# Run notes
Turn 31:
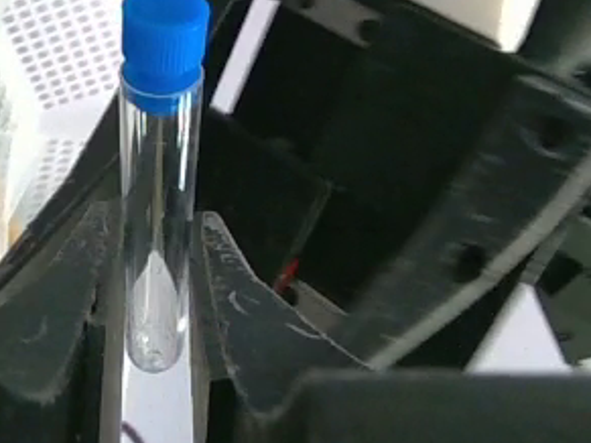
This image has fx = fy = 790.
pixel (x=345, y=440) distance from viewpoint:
4.6 centimetres.
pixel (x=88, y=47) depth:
63.3 centimetres.
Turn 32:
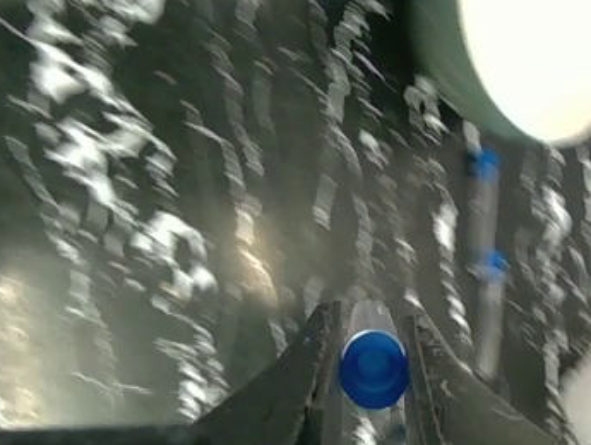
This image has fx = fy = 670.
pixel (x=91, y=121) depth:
31.4 centimetres.
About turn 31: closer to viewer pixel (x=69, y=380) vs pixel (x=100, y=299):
Pixel (x=69, y=380).
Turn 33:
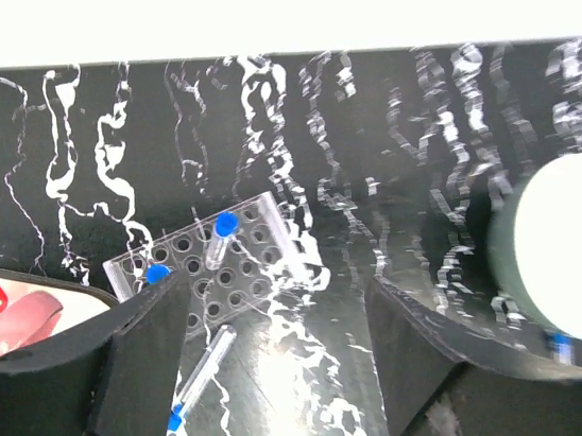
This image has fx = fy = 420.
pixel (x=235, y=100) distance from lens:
36.3 centimetres.
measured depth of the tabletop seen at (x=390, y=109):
39.5 centimetres.
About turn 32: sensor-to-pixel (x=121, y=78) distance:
32.0 centimetres.
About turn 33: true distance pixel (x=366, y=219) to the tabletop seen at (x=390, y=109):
10.9 centimetres.
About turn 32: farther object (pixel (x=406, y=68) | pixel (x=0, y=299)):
Pixel (x=406, y=68).
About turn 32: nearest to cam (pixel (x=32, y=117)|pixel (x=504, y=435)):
Pixel (x=504, y=435).
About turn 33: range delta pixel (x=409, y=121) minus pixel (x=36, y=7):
7.1 centimetres.
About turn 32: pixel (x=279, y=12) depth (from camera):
36.5 centimetres.
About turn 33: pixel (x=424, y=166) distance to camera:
39.4 centimetres.
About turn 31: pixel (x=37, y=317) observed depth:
9.1 centimetres.
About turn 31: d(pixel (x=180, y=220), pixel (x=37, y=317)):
5.2 centimetres.
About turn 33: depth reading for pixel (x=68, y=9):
33.3 centimetres.
